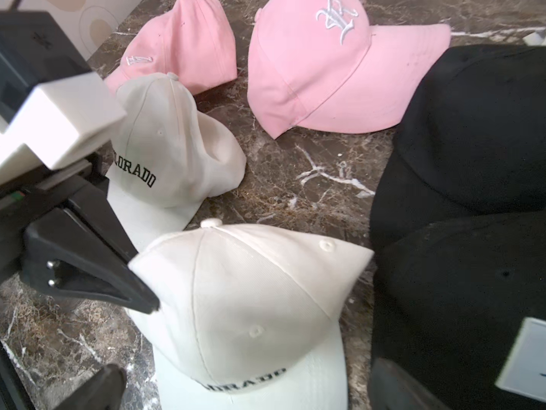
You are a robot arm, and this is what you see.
An arrow drawn on the photo from the tagged cap seen at column 251, row 286 to the black cap seen at column 506, row 139 points which way horizontally, left or right?
A. right
B. left
=> A
In a coordinate system for this image where y increases upward, would the tagged cap seen at column 251, row 286 get a higher y value than the black cap seen at column 506, row 139?
A. yes
B. no
=> B
If this photo were mirrored horizontally, would the tagged cap seen at column 251, row 286 appear to the right or left of the black cap seen at column 506, row 139?
A. right
B. left
=> A
